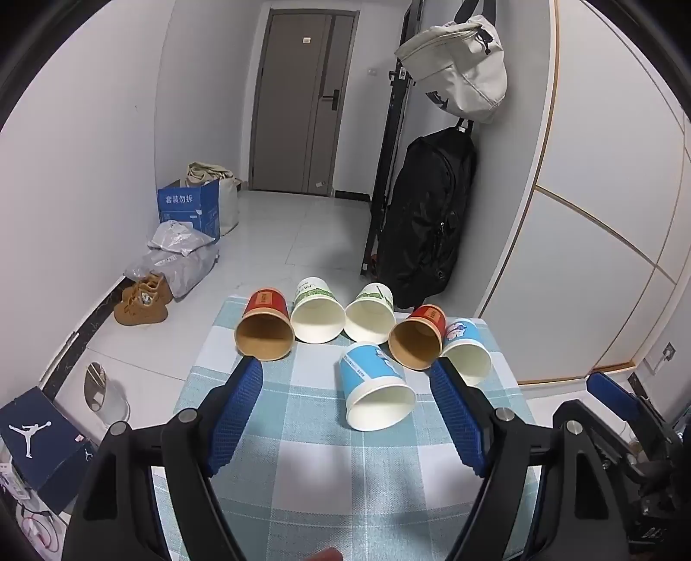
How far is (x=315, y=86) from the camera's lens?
1.899 meters

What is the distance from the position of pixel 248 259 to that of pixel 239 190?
149.9 centimetres

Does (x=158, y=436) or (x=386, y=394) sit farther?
(x=386, y=394)

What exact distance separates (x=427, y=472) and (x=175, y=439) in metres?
0.250

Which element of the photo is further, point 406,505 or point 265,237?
point 265,237

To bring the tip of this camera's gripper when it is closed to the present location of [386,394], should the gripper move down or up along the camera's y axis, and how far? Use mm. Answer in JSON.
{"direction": "down", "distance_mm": 72}

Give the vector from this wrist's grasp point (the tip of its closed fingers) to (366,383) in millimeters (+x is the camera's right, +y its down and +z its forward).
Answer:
(20, 48, 106)

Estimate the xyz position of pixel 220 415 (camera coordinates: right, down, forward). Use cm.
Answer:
(-3.9, 3.8, 7.1)

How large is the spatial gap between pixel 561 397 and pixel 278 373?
1129 mm

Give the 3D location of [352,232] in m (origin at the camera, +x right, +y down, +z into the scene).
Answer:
(0.055, -0.439, 1.859)

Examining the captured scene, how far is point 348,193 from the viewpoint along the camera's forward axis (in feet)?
8.352

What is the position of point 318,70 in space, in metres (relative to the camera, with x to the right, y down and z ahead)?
(-0.246, -2.059, 1.791)

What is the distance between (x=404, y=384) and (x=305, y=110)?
8.479 ft

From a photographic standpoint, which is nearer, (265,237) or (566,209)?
(566,209)

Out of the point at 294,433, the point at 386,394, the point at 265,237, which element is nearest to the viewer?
the point at 294,433

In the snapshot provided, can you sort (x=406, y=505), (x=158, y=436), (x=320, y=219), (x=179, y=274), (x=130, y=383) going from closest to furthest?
1. (x=158, y=436)
2. (x=406, y=505)
3. (x=130, y=383)
4. (x=179, y=274)
5. (x=320, y=219)

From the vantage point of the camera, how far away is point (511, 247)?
0.434 m

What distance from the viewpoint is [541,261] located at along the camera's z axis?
446 millimetres

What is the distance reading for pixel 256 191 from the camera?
245.2 cm

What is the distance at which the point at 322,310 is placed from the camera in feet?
1.138

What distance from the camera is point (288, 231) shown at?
5.662 feet

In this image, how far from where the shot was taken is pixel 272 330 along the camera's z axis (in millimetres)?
341

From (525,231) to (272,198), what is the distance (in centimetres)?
230.1

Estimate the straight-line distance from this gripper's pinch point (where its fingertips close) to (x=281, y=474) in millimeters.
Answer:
162

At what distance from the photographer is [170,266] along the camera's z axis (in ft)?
3.195

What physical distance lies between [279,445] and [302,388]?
7.8cm

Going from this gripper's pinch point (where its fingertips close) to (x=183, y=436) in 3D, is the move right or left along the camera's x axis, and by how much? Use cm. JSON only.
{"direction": "left", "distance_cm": 4.7}
